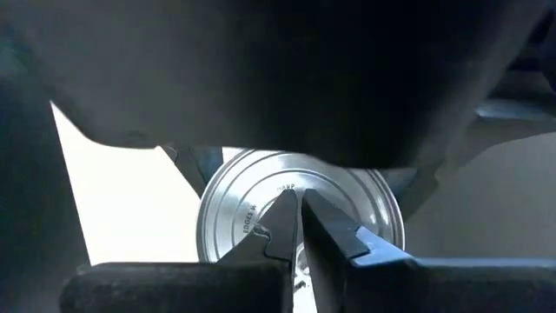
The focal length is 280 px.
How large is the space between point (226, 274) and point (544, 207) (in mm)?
259

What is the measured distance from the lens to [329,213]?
3.21 inches

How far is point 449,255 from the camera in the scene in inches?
8.24

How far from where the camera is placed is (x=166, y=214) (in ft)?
0.618

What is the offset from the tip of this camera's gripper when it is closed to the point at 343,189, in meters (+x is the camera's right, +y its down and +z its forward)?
(0.016, -0.006, 0.002)

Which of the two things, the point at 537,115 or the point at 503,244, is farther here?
the point at 503,244

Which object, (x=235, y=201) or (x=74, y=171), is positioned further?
(x=74, y=171)

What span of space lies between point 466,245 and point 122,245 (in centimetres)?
24.8

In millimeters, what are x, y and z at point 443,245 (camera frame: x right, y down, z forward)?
(125, 66, 210)

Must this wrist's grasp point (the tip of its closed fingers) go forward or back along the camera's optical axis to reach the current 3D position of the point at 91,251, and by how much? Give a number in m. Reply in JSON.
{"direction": "forward", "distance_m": 0.087}

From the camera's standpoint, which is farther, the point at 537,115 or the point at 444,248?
the point at 444,248

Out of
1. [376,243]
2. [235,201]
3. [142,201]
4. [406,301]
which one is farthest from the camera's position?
[142,201]

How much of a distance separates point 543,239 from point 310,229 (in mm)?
218

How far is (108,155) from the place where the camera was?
192mm

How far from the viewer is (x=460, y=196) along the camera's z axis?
8.14 inches

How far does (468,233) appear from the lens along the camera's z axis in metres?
0.207

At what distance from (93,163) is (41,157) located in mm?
57

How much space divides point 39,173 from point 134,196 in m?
0.089

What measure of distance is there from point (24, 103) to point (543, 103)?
29.1 centimetres

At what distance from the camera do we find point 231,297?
0.035 metres

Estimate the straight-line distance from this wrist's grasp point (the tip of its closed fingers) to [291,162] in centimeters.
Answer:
1.8

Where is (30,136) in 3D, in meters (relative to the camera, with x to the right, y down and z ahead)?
(-0.186, -0.015, 0.212)

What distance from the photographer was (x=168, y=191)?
188 millimetres

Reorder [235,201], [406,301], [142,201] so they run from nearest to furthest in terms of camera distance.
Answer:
[406,301] < [235,201] < [142,201]

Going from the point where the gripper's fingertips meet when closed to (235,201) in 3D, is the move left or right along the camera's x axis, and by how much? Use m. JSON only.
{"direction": "left", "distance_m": 0.027}

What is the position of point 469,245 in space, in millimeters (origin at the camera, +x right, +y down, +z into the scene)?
(143, 66, 207)

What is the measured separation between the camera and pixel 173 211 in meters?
0.188
